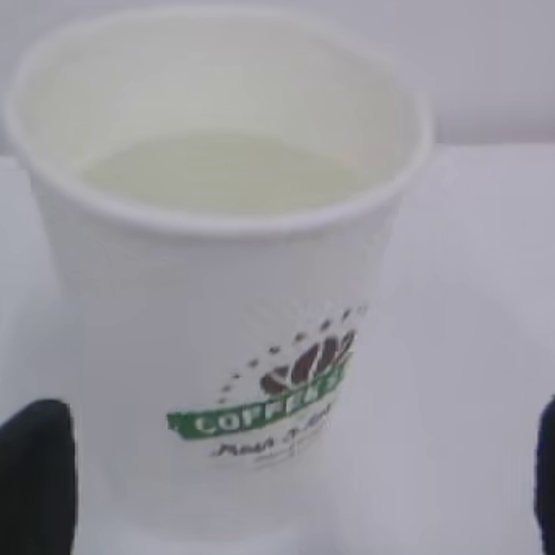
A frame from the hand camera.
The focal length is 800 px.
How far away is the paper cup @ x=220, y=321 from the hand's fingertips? My estimate: 36 mm.
